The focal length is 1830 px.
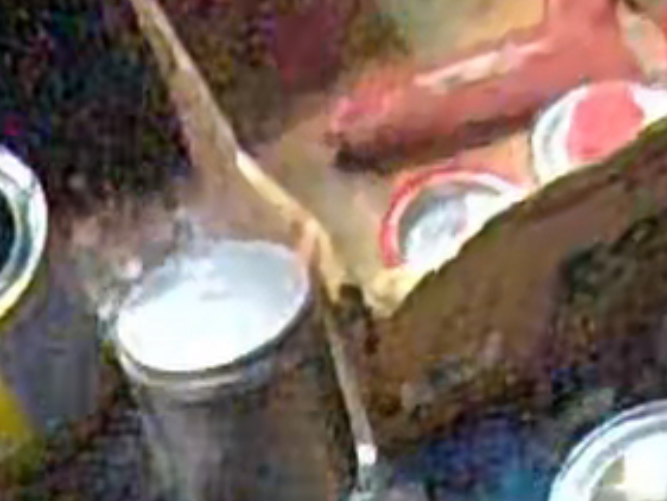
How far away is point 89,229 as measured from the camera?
918mm

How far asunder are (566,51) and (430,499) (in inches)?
9.80

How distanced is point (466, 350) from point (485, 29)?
0.768 ft

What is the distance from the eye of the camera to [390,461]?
813 millimetres

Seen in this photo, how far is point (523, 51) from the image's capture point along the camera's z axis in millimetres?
917

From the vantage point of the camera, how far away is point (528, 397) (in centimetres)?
80.6

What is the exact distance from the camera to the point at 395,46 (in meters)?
0.974

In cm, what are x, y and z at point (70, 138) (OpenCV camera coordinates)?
(-13.0, -5.5, 92.0)

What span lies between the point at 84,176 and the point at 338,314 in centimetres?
23.3

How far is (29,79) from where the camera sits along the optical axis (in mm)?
922

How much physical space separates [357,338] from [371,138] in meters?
0.177

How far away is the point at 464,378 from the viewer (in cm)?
79.7

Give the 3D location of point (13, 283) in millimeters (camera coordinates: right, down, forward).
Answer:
(-132, 14, 767)

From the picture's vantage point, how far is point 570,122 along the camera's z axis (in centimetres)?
80.7

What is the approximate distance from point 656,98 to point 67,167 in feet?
0.989

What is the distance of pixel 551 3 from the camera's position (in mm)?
957

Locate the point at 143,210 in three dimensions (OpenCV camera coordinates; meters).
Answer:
(-0.094, -0.020, 0.918)
